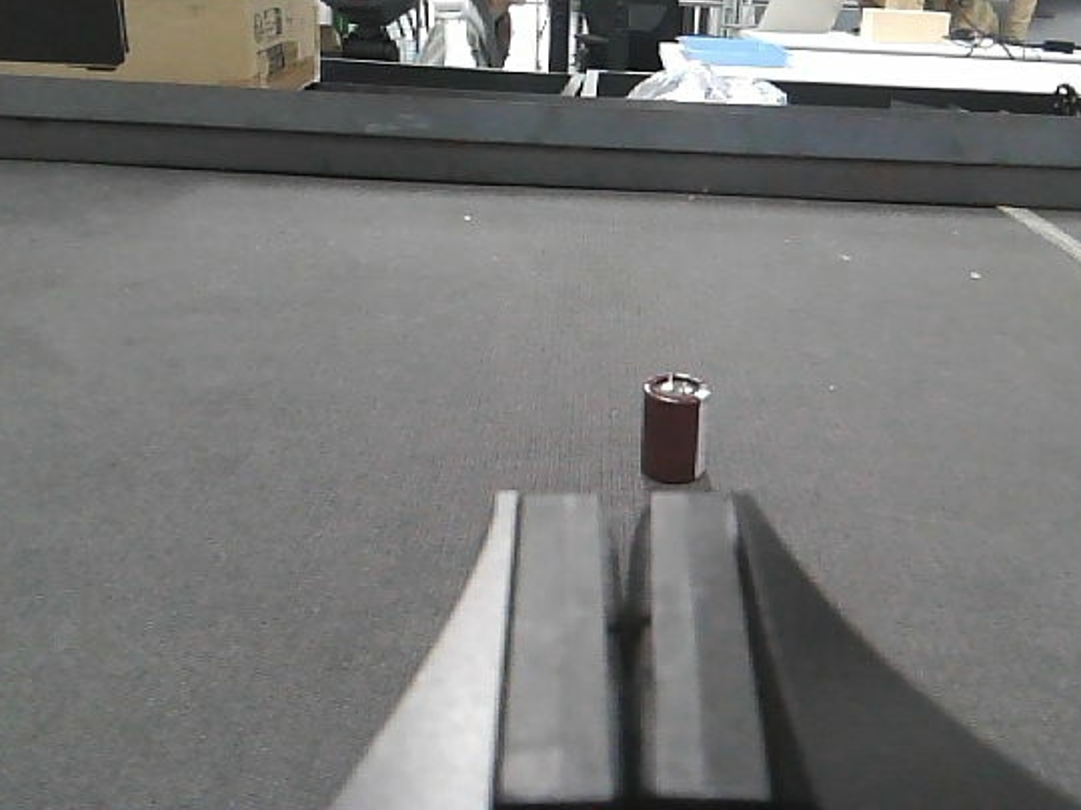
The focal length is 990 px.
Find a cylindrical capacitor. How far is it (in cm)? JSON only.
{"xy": [675, 429], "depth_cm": 44.1}
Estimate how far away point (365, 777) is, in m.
0.07
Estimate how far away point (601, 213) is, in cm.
87.4
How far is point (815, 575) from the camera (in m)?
0.39
